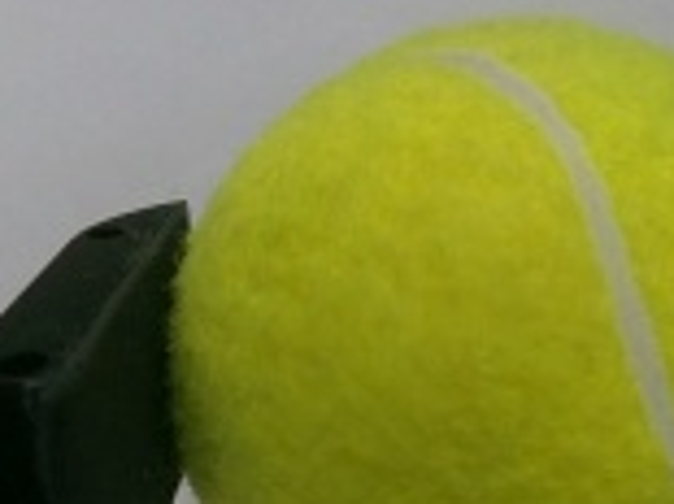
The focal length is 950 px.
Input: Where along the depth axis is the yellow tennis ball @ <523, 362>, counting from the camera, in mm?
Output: The depth is 57 millimetres.
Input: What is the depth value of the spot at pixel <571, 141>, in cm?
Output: Depth: 6.2 centimetres.
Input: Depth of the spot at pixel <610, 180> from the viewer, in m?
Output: The spot at pixel <610, 180> sits about 0.060 metres away.
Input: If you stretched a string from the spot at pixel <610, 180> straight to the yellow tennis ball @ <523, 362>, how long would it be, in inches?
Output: ~0.5 inches
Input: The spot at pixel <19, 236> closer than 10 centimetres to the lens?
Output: No
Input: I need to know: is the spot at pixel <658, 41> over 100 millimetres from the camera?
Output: Yes
